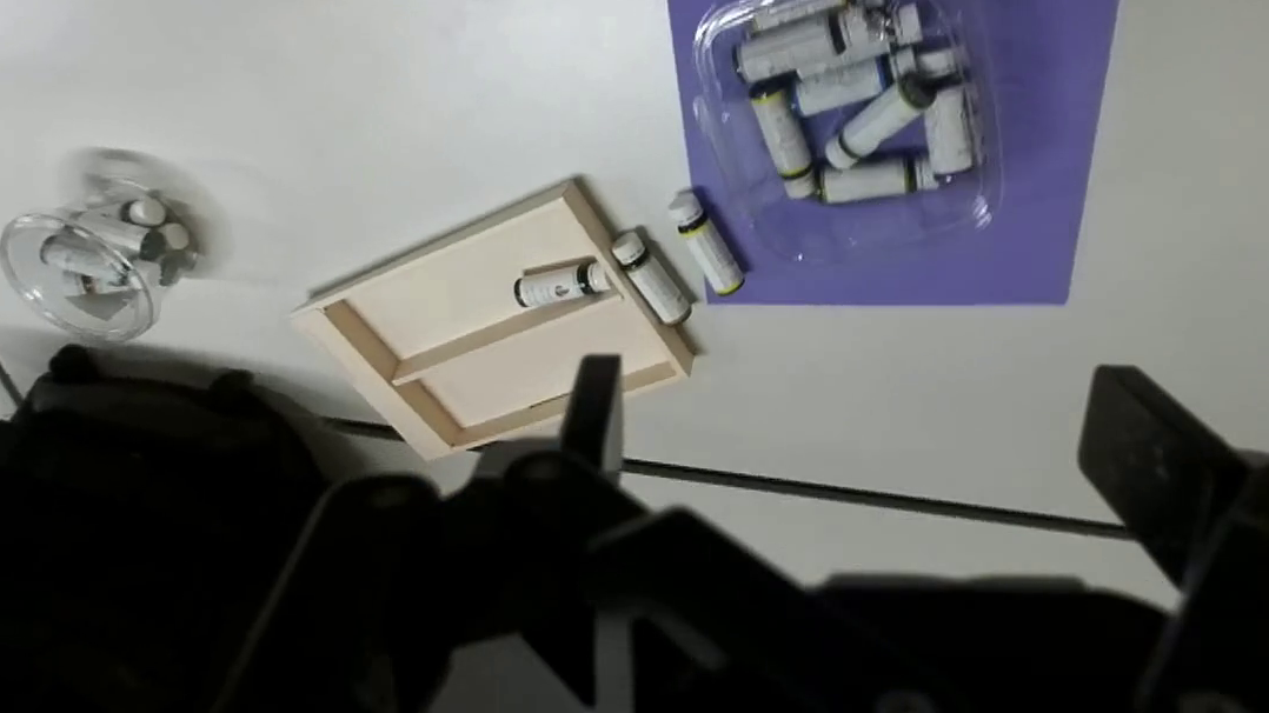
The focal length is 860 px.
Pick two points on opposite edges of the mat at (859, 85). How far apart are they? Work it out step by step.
True span ≈ 26.1 cm
Opposite edges: (678, 85), (1103, 85)
Span in the image = 1103 - 678 = 425 px
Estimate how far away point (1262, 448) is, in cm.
67.4
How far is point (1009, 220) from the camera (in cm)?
58.5
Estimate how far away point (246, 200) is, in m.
0.681
